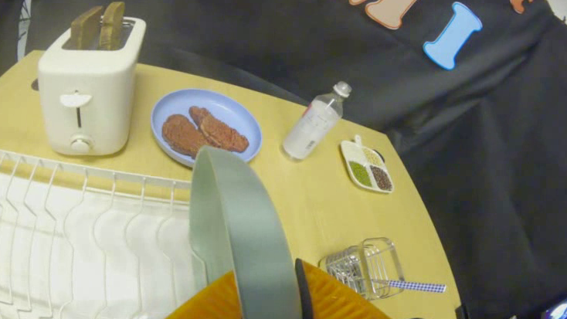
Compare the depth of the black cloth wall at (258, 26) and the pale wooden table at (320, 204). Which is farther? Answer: The black cloth wall is more distant.
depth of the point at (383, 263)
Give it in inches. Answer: The point at (383, 263) sits about 16.7in away.
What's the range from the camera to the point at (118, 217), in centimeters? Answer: Looks like 24.8cm.
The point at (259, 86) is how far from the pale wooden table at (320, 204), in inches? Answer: It comes to 19.2in.
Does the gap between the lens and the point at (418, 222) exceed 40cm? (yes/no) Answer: yes
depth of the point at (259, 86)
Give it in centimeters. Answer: Roughly 75.7cm.
